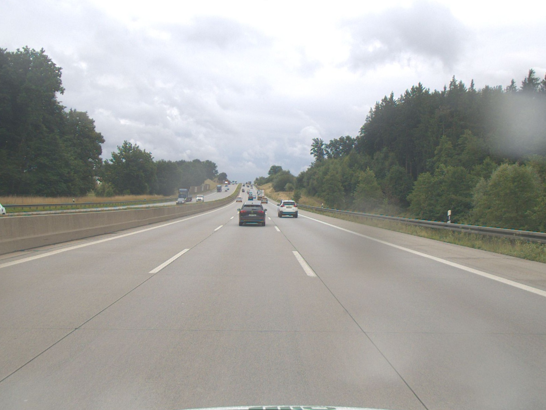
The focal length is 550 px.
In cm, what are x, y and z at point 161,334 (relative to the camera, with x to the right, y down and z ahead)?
(-132, 145, 650)

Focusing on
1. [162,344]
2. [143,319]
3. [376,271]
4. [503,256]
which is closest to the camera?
[162,344]

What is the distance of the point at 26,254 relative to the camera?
15577 mm

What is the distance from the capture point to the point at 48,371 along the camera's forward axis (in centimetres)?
495

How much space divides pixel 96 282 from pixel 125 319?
3.62 meters

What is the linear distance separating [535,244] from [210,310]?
1219 cm

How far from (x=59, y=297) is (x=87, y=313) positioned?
149 centimetres

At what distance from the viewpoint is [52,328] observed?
667 centimetres

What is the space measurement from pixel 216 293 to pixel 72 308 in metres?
2.48

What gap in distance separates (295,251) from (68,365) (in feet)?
42.2

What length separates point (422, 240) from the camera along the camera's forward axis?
24210 mm

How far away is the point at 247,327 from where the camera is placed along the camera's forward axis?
6927 mm

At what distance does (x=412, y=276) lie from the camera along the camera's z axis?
12.0 m

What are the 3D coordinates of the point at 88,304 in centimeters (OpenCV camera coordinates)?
(-278, 143, 827)

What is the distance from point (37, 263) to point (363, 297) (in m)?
8.32

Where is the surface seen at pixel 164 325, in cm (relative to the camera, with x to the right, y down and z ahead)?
(-137, 143, 690)

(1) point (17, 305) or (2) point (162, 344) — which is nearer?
(2) point (162, 344)

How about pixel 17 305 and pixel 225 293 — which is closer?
pixel 17 305

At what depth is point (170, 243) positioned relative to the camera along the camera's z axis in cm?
2043

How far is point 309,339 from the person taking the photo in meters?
6.31

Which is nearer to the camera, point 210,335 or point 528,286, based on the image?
point 210,335

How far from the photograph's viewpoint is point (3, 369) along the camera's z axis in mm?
5050

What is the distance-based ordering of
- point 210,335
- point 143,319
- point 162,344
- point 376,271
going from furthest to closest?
point 376,271 → point 143,319 → point 210,335 → point 162,344
